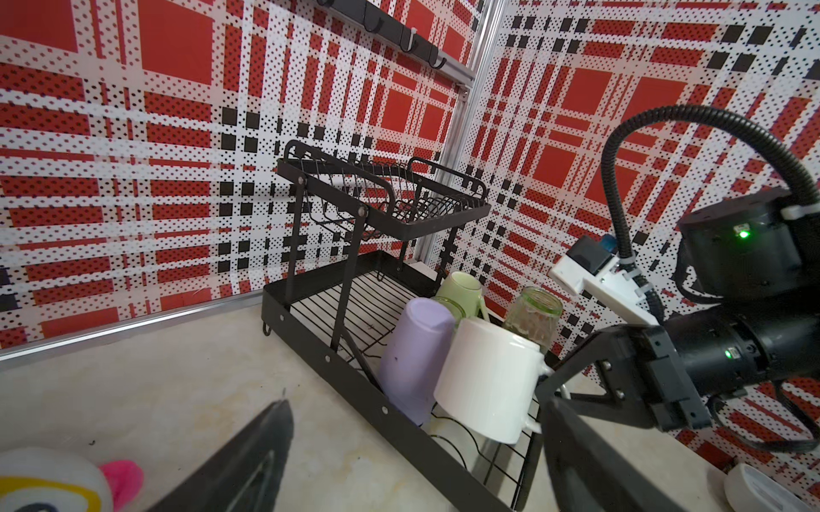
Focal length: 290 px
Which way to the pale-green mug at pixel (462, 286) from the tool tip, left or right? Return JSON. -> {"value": "right"}
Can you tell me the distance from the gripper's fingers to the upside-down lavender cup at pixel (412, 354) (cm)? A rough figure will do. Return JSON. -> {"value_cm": 23}
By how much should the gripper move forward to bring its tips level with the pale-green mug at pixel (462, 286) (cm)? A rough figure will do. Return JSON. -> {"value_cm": 34}
